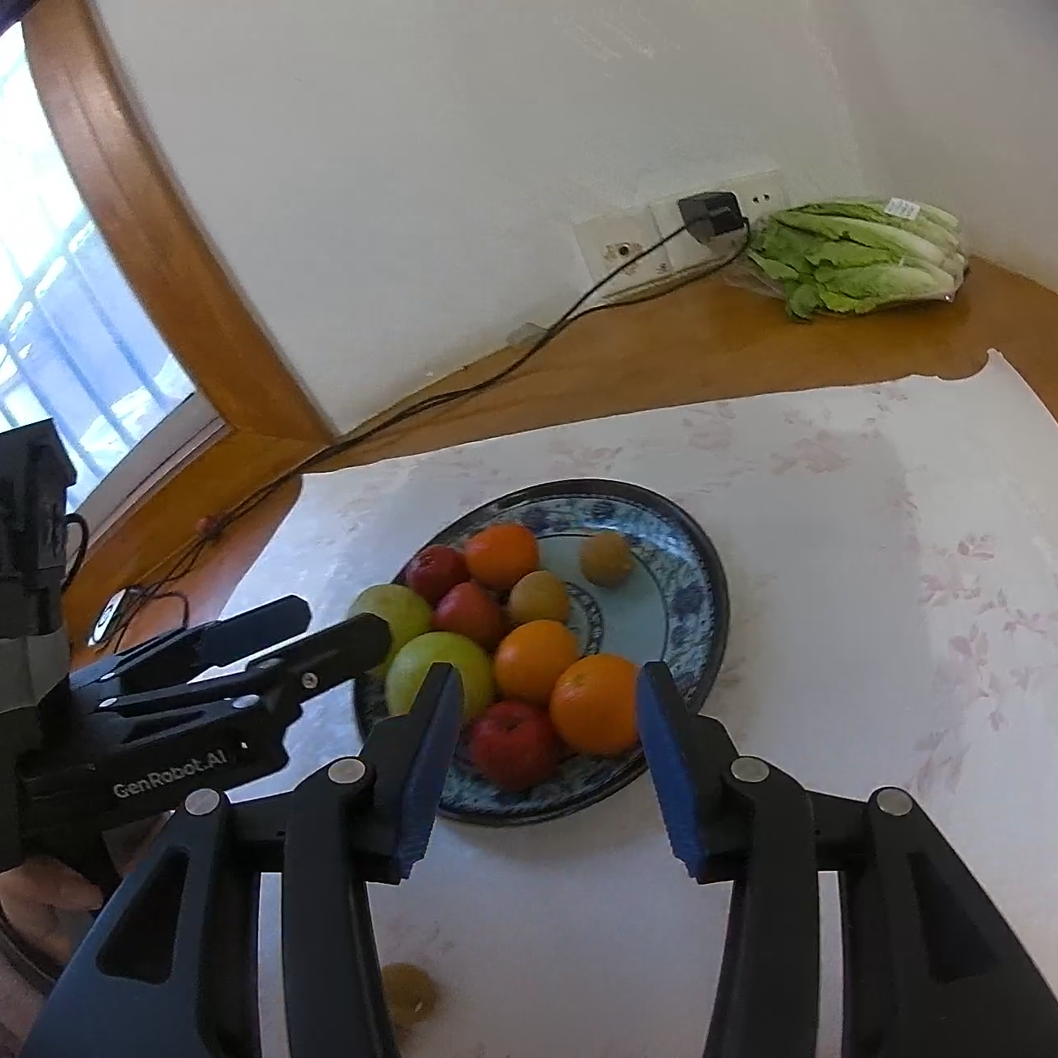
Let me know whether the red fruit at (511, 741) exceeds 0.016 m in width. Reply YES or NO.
YES

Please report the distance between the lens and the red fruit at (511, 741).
161 mm

